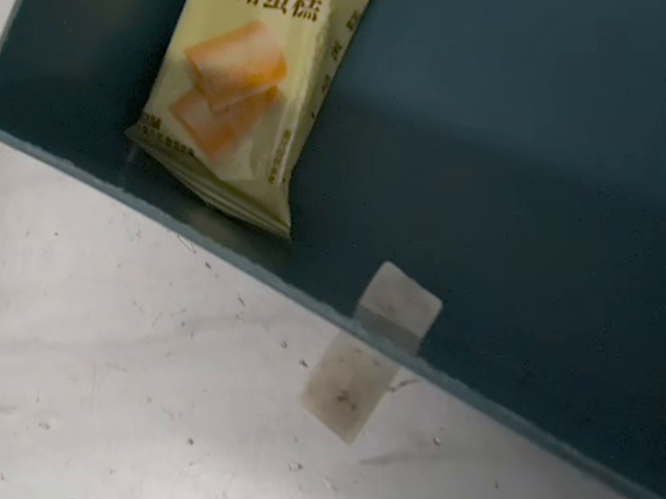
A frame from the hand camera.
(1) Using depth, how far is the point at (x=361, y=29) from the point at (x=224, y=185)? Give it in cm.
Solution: 5.2 centimetres
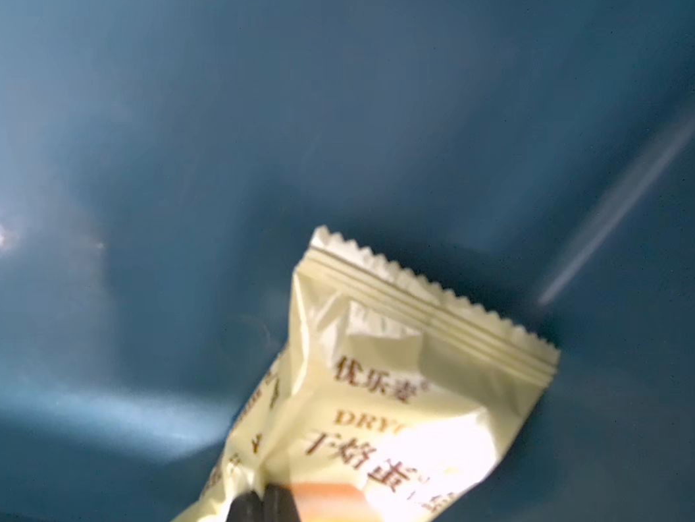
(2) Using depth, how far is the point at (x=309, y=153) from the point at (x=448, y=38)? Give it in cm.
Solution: 2.8 centimetres
